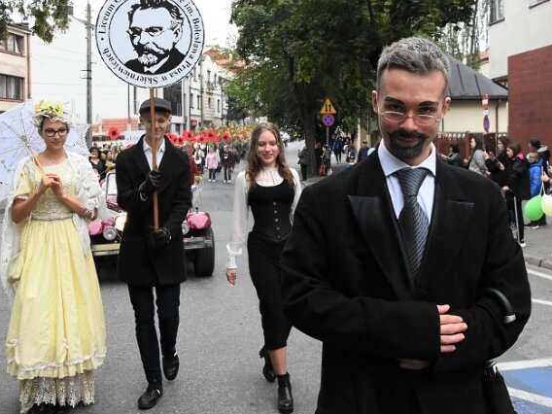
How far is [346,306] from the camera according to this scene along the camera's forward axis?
187cm

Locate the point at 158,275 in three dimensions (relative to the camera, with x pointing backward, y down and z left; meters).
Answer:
(-4.66, 0.46, 0.79)

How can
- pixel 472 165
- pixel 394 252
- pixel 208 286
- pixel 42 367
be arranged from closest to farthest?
pixel 394 252, pixel 42 367, pixel 208 286, pixel 472 165

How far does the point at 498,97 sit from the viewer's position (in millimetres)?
37776

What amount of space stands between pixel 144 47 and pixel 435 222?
3.74 meters

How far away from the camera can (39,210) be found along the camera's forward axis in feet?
14.9

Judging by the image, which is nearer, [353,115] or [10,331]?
[10,331]

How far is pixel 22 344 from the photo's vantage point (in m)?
4.31

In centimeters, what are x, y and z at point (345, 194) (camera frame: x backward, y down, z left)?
(-199, -4, -20)

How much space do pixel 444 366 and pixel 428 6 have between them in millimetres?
20915

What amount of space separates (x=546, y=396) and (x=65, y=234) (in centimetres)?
346

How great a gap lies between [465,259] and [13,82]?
152ft

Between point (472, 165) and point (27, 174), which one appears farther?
point (472, 165)

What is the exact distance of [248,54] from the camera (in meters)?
35.3

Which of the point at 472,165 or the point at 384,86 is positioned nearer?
the point at 384,86

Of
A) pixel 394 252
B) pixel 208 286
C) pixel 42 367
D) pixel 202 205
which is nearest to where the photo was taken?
pixel 394 252

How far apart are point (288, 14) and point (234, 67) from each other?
472 inches

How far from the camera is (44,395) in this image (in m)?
4.41

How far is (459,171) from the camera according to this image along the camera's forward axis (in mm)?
2108

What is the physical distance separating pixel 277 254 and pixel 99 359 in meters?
1.37

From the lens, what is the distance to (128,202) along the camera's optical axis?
466cm

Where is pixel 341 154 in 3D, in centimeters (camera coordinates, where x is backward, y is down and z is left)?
(-5326, -412, -510)

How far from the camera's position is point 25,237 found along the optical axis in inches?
178
